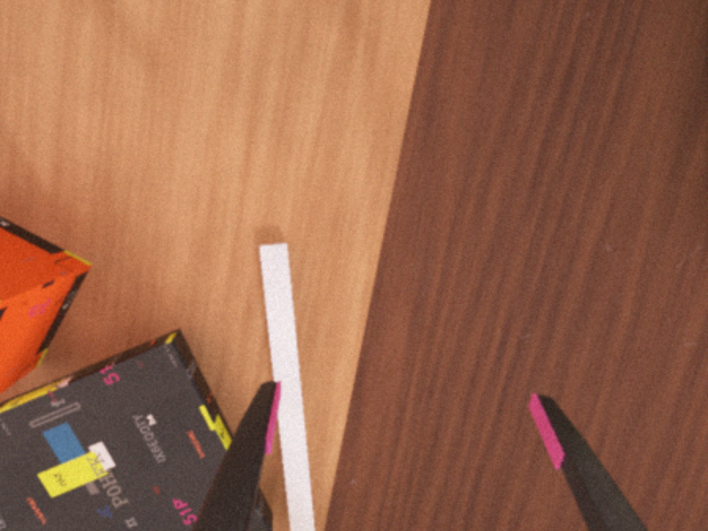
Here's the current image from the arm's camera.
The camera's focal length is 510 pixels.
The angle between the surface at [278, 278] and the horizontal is 0°.
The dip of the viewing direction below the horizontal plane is 78°.
